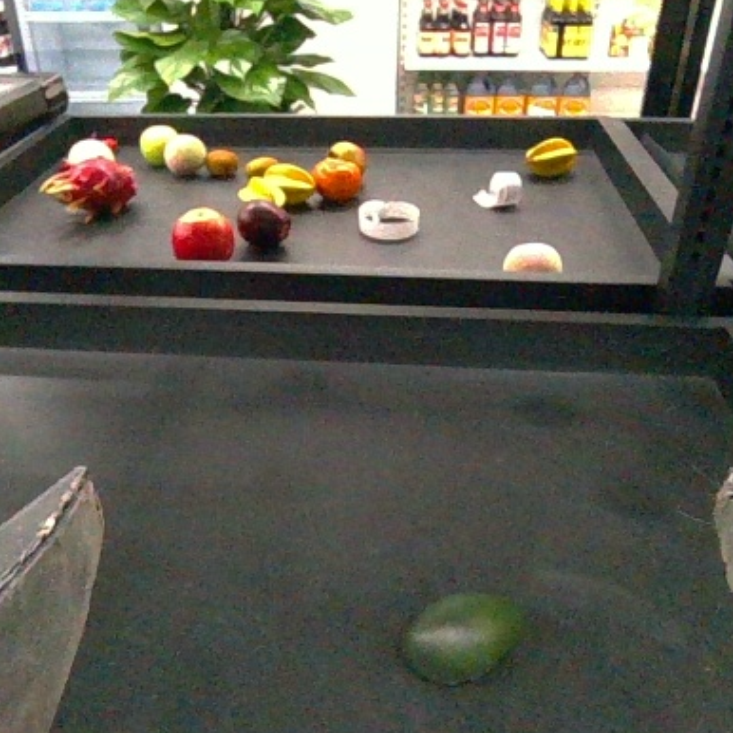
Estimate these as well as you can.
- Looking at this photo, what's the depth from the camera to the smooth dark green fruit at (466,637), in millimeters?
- 534 millimeters
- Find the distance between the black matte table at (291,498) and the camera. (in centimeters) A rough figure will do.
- 72 centimeters
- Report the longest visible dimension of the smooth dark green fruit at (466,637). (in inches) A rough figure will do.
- 4 inches
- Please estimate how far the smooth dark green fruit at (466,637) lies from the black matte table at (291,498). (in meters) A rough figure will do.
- 0.23 meters
